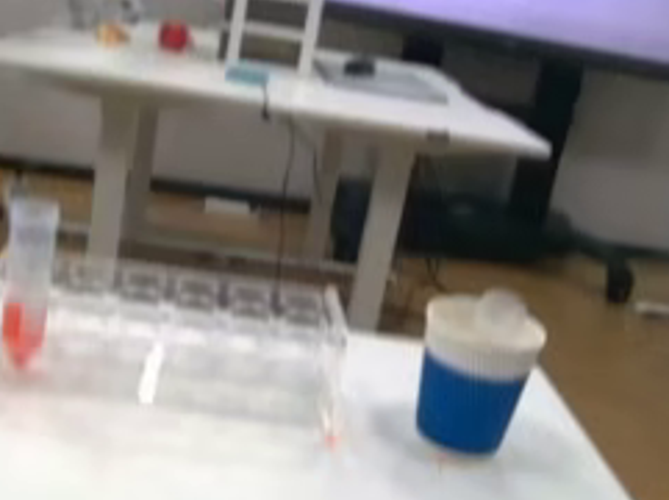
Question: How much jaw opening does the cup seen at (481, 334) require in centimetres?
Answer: Roughly 6.6 centimetres

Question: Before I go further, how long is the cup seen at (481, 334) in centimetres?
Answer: Roughly 11.0 centimetres

